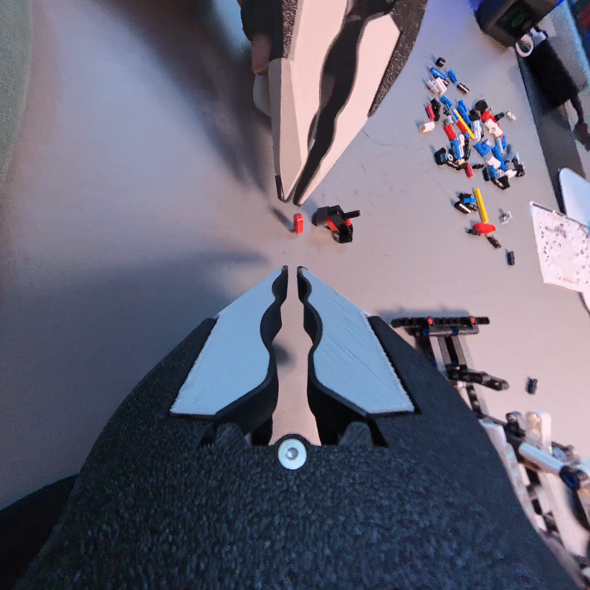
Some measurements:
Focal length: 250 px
(1) Which one's nearer, point column 524, row 18 or point column 23, row 1?
Solution: It looks like point column 23, row 1 is nearer.
(2) Point column 139, row 399 or point column 427, row 237: which one is farther away from the camera?
Solution: I'd go with point column 427, row 237.
(3) Identify the one closer to the camera: point column 508, row 16 or point column 209, row 340.
Solution: It's point column 209, row 340.
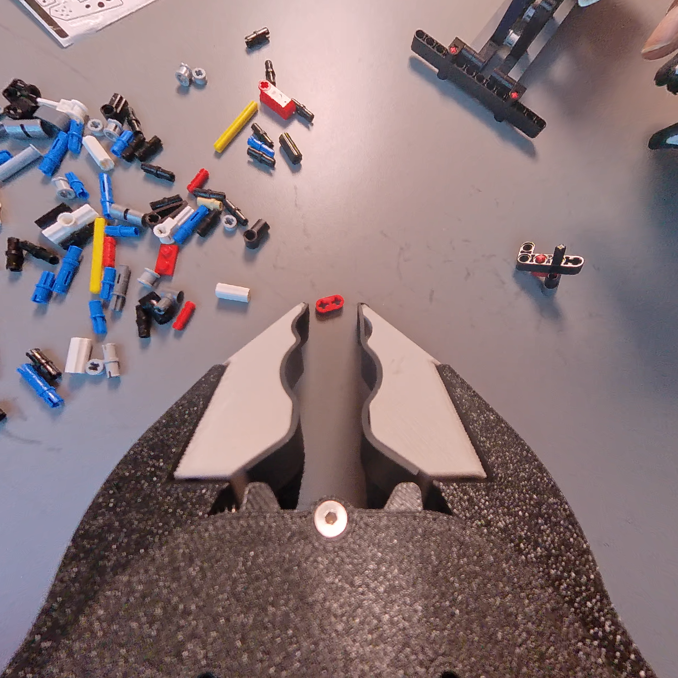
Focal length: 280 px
(4) Which one's nearer, point column 35, row 529 or point column 89, row 23?
Solution: It looks like point column 35, row 529 is nearer.
(5) Point column 585, row 349 or point column 30, row 329: which one is farther away from the camera?
Solution: I'd go with point column 585, row 349.
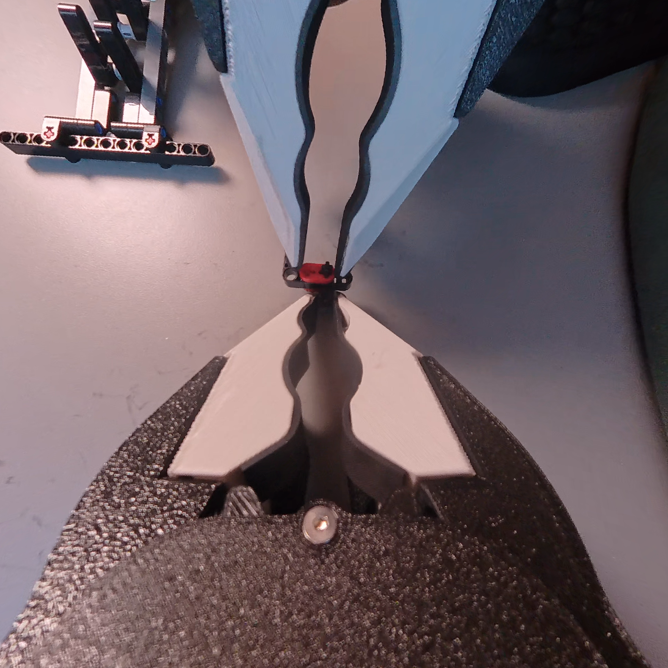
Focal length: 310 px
(6) Which one's nearer, point column 402, row 46 or point column 358, row 285?
Solution: It looks like point column 402, row 46 is nearer.
(7) Point column 637, row 132 or point column 620, row 606: which one is farther away from the camera?
Solution: I'd go with point column 637, row 132.
